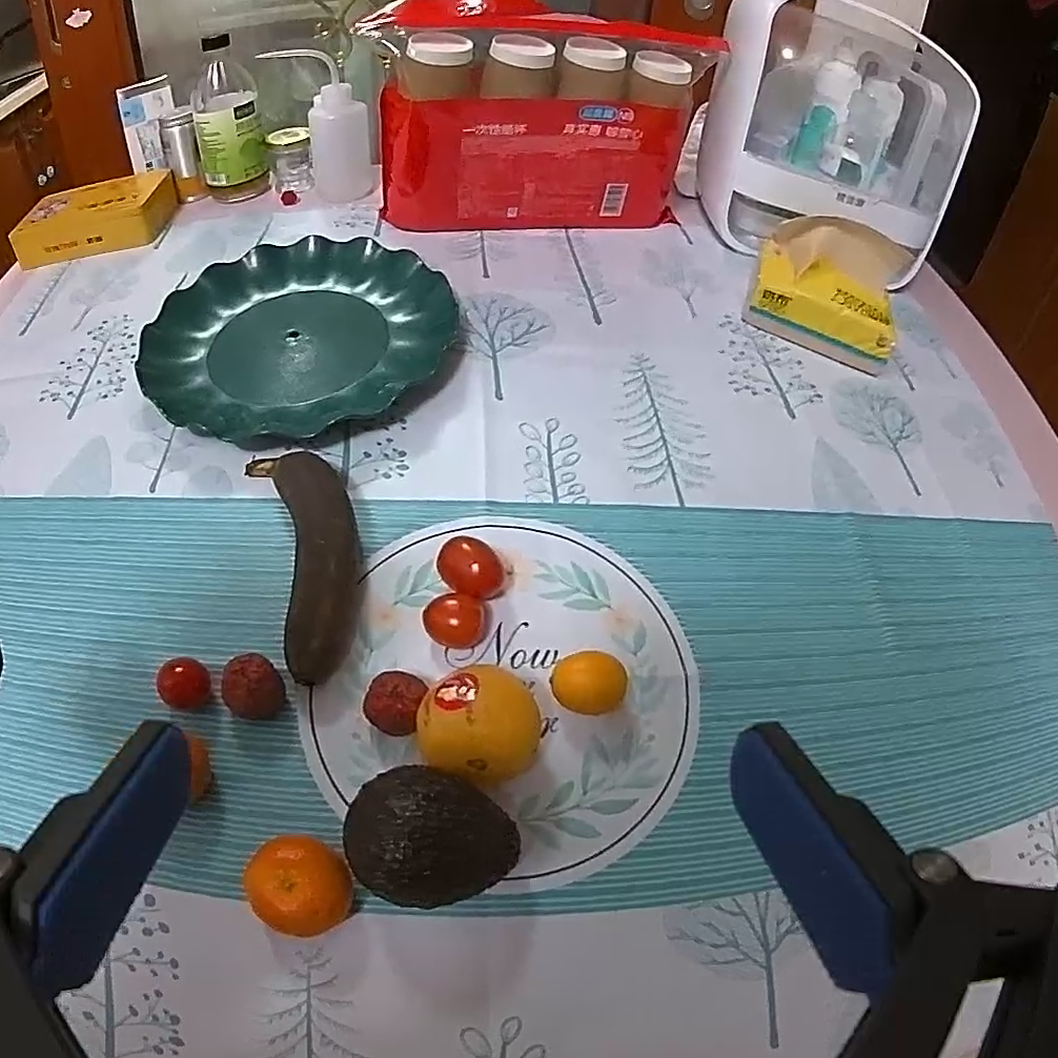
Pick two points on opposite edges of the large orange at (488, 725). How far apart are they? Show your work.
True size ≈ 5.3 cm
Edge pixels: (422, 700), (539, 744)
Apparent size = √((539 - 422)² + (744 - 700)²) = 125 px
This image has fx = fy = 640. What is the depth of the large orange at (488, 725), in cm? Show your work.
Distance from the camera = focal length × true size / apparent size = 640 × 5.3 / 125 = 27.1 cm
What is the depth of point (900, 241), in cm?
49.1
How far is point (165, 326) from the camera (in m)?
0.452
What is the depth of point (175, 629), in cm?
32.8
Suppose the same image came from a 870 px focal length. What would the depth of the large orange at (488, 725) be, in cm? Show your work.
Distance from the camera = focal length × true size / apparent size = 870 × 5.3 / 125 = 36.9 cm
